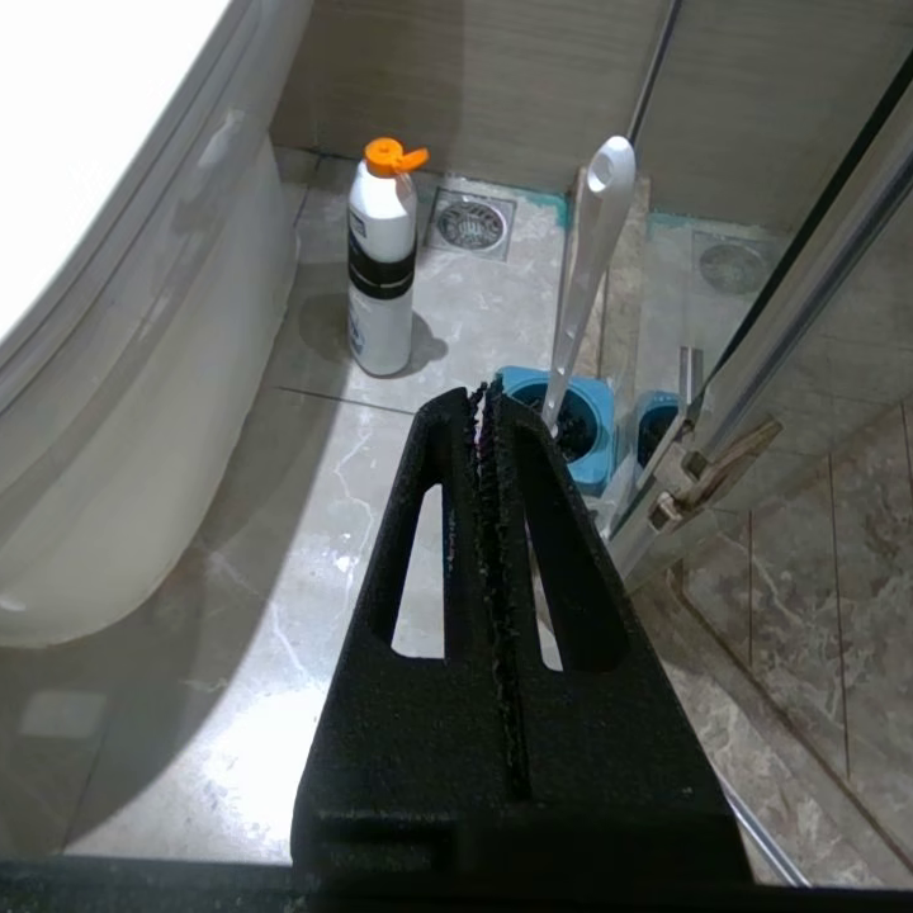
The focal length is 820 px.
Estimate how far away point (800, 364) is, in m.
0.35
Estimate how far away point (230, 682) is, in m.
0.68
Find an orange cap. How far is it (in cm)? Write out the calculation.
Location: (386, 160)
Endpoints: (365, 157), (427, 157)
Size in pixels = 427 − 365 = 62 px
True size ≈ 5.2 cm
Depth = focal length × true size / size in pixels = 820 × 5.2 / 62 = 68.8 cm
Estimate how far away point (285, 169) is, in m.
0.98
